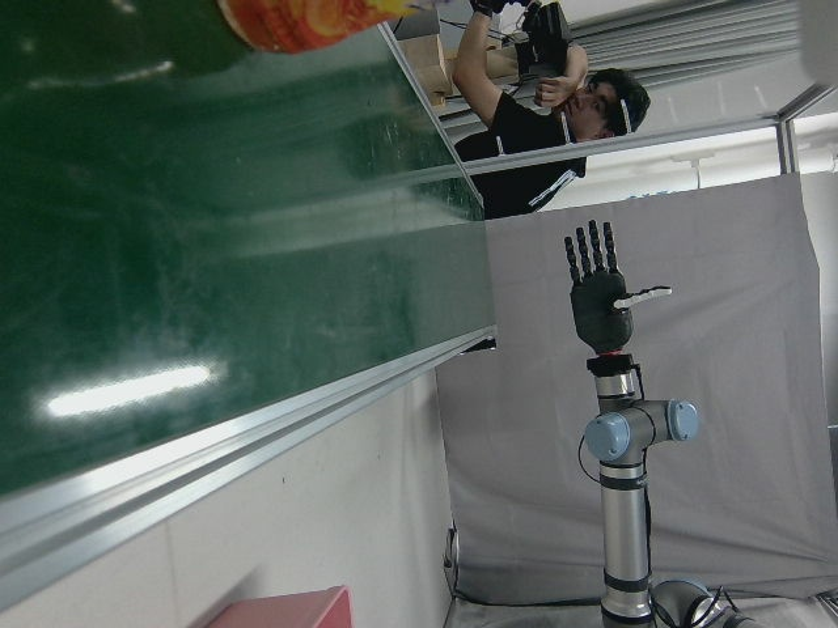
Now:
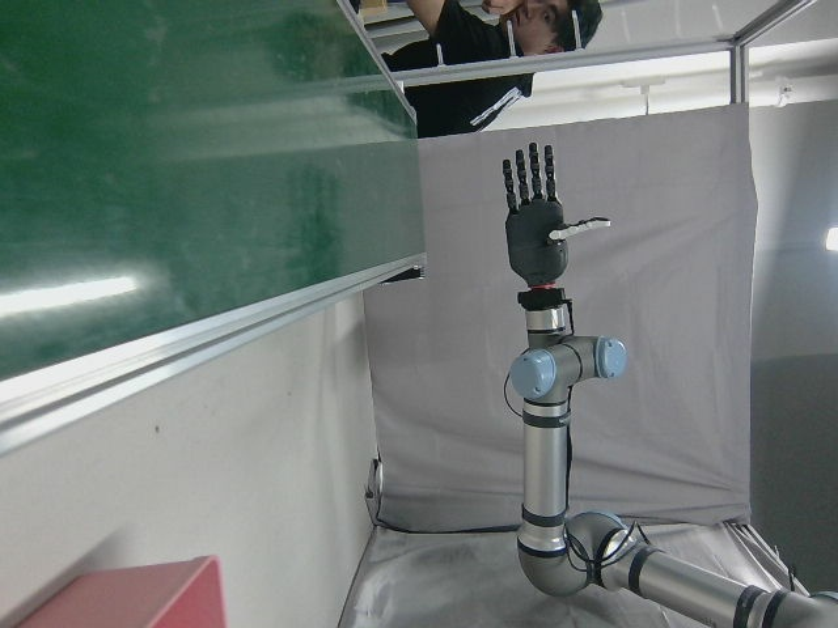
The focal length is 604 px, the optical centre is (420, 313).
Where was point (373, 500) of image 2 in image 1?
[451, 570]
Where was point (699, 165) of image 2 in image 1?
[756, 233]
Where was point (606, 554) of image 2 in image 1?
[694, 620]
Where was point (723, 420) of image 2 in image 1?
[805, 486]
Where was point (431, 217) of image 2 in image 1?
[497, 292]
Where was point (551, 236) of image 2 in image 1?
[616, 305]
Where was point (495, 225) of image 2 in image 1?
[559, 297]
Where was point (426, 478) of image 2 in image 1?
[501, 548]
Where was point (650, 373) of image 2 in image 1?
[724, 438]
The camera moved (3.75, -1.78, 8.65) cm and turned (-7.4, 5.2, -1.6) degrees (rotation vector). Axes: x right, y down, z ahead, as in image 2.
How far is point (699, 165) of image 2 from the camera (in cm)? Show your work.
Match in image 1: (756, 233)
Lens distortion: small
Without the rotation = (756, 233) rotated by (7.4, -5.2, 1.6) degrees = (698, 166)
Shift in x = 698 - 699 = -1 px, too small to triangulate
Depth ≈ 139.2 cm
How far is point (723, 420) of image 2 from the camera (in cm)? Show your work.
Match in image 1: (805, 486)
Lens distortion: small
Without the rotation = (805, 486) rotated by (7.4, -5.2, 1.6) degrees = (719, 407)
Shift in y = 407 - 420 = -13 px
Pixels from centre = 407 - 313 = 94 px
Depth = (focal length · move down - pixels from centre · move ahead) / shift = (604 · (-1.78) - 94 · 8.65) / (-13) = (-1075.12 - 813.1) / (-13) = -1888.22 / (-13) = 145.2 cm
